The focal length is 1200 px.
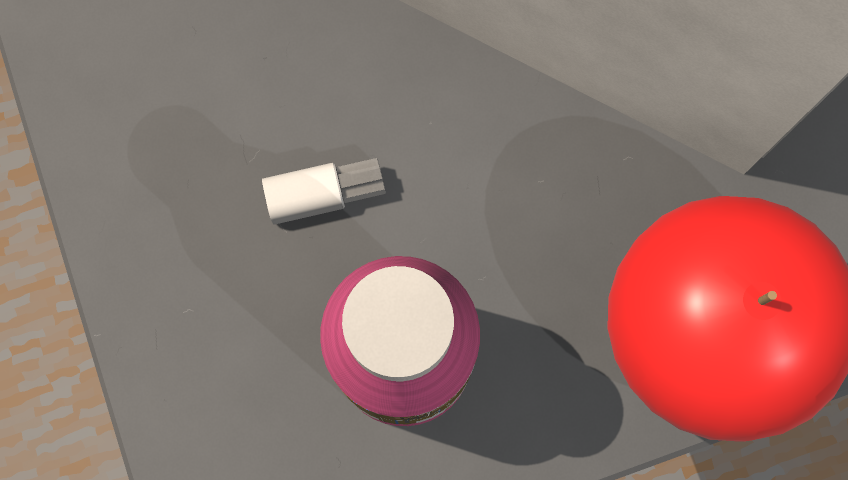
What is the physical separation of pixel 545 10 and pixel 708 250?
0.307 ft

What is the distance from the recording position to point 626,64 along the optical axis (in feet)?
1.280

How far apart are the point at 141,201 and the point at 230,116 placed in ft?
0.144

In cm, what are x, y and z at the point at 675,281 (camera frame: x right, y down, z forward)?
(7.4, 1.2, 35.3)

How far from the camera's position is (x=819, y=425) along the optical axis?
1291 mm

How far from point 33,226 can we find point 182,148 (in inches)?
38.24

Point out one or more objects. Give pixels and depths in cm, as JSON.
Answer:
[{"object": "plug", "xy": [320, 189], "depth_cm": 41.1}]

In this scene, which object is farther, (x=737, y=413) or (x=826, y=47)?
(x=737, y=413)

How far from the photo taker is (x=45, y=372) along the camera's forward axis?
4.274ft

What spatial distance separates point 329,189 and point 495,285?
0.067 m

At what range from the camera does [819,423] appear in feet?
4.236

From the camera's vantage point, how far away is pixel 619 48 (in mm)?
382

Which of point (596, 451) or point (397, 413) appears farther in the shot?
point (596, 451)

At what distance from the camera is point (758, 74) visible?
34.9 cm

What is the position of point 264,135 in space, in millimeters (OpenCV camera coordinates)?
(-57, -37, 430)

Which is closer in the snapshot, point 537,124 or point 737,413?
point 737,413

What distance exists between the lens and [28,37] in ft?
1.435

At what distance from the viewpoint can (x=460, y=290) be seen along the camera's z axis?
1.145ft
